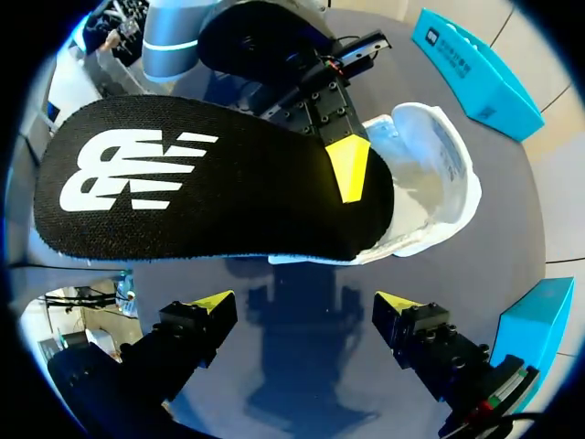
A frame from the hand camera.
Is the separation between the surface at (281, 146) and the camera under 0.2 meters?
yep
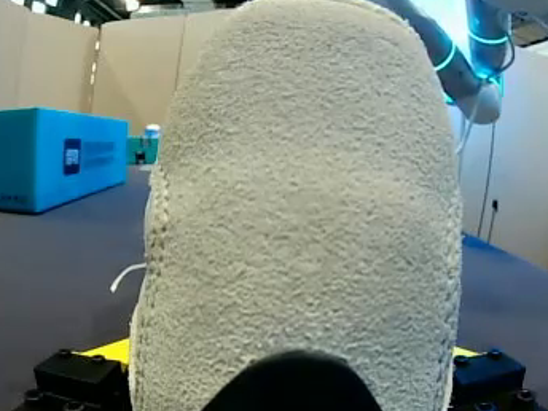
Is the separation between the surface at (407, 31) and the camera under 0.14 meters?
yep
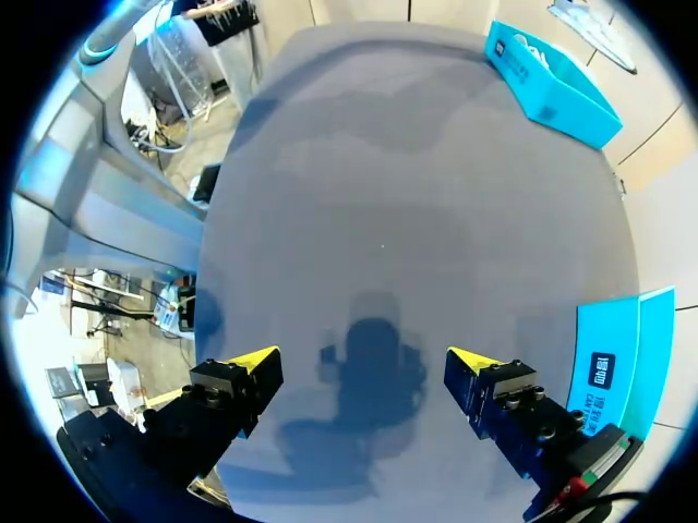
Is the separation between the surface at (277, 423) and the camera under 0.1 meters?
nope
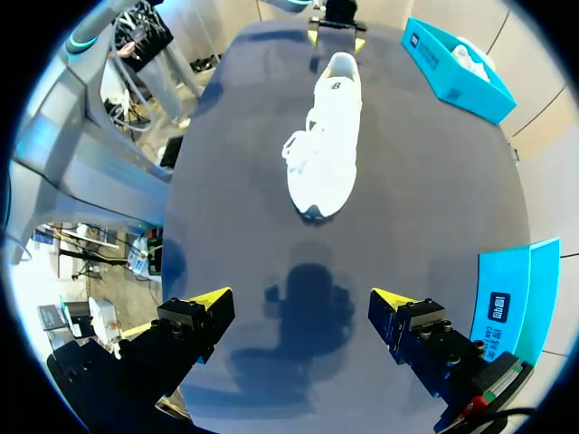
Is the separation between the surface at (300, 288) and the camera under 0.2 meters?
nope
